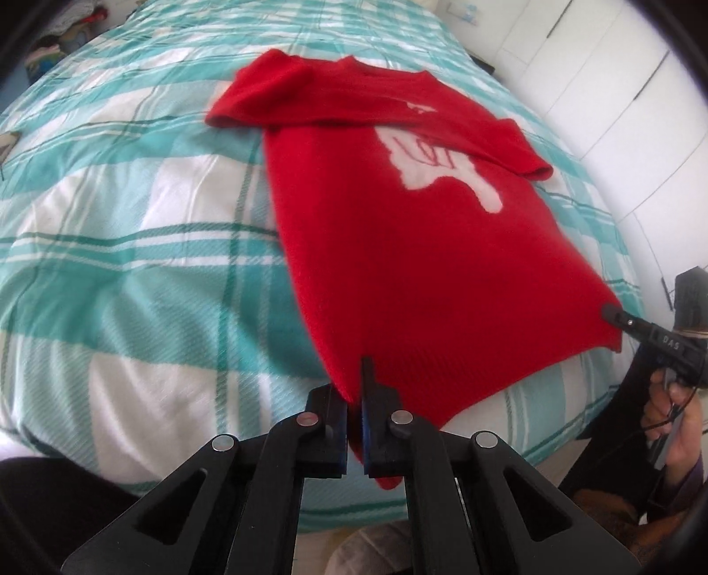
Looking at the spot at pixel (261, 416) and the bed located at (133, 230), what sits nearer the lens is the spot at pixel (261, 416).
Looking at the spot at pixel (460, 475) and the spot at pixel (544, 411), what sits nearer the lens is the spot at pixel (460, 475).
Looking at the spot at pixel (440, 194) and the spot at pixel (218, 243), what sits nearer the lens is the spot at pixel (218, 243).
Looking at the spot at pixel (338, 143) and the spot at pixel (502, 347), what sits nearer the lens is the spot at pixel (502, 347).
